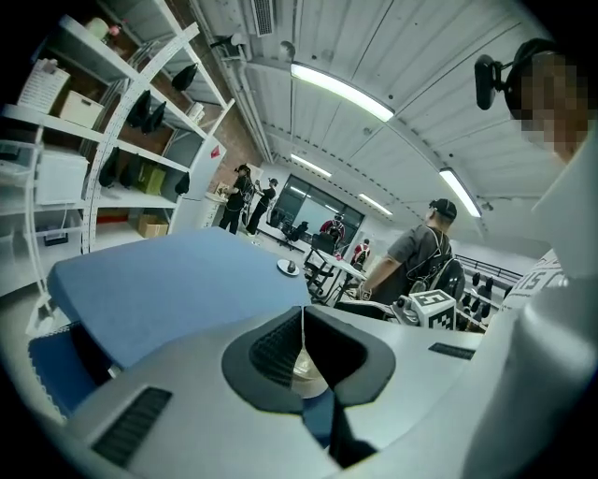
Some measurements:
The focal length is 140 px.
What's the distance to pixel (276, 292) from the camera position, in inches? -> Roughly 18.8 inches.
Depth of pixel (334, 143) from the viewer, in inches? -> Roughly 104.1 inches.
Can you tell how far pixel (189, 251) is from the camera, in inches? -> Roughly 16.1 inches.
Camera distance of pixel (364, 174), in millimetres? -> Roughly 3222 millimetres.
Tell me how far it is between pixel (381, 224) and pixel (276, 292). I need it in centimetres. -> Roughly 534.6 centimetres.
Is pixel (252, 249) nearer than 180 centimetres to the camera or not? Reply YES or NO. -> YES.
